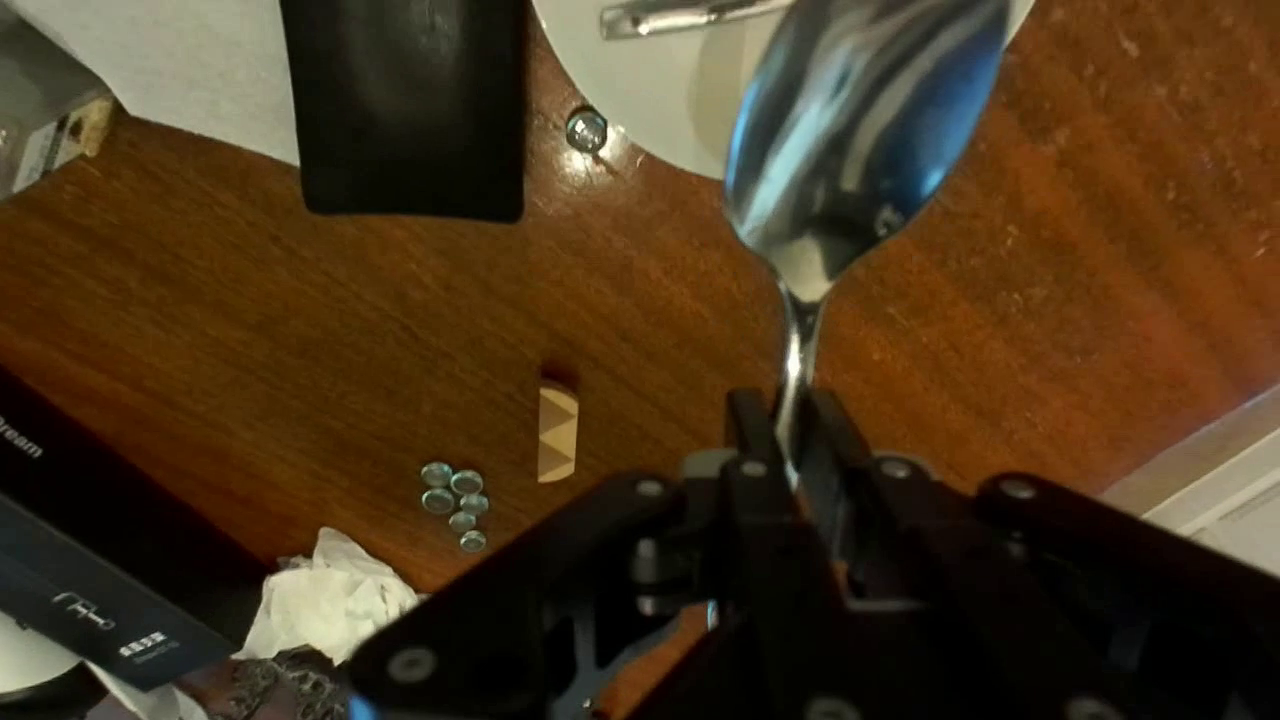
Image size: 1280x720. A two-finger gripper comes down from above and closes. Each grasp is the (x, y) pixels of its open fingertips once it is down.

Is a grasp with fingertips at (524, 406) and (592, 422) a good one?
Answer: Yes

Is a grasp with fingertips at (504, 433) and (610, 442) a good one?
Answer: Yes

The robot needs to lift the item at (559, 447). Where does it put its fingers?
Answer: [[525, 418], [593, 420]]

